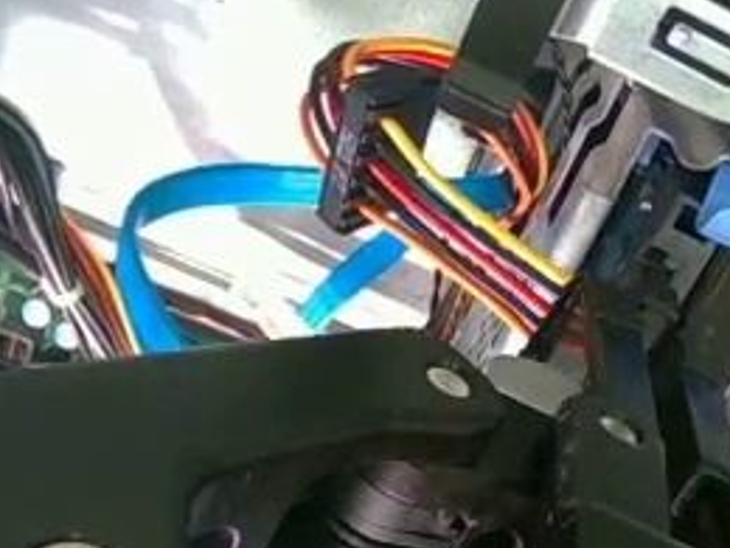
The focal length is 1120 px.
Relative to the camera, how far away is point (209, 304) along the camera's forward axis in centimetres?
33.9

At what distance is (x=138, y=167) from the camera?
1.080ft

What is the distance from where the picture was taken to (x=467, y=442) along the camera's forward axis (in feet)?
0.352

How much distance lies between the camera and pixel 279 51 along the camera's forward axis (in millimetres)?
312

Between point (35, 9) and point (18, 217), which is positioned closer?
point (18, 217)

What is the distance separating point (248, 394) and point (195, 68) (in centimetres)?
23.3

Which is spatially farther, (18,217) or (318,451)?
(18,217)

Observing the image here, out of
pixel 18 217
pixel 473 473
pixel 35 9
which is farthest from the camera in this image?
pixel 35 9

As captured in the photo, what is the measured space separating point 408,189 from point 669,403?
0.047 meters

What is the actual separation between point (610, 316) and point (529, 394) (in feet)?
0.085

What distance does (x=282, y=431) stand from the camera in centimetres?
9.3

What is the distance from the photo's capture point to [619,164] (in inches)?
6.49

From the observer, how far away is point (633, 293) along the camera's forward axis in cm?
15.3

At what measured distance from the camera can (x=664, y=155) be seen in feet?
0.518

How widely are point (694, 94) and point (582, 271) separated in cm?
3.7

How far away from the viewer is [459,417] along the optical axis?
0.355ft

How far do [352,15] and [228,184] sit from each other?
129mm

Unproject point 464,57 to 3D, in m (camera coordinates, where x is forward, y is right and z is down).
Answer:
(0.136, 0.012, -0.025)

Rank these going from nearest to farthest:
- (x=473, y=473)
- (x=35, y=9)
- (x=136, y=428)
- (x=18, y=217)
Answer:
(x=136, y=428) → (x=473, y=473) → (x=18, y=217) → (x=35, y=9)

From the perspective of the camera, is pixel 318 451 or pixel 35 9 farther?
pixel 35 9

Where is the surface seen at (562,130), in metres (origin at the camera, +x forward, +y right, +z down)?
(0.191, 0.034, -0.024)

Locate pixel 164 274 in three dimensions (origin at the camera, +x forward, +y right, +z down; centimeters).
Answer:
(33.7, -5.6, 0.1)
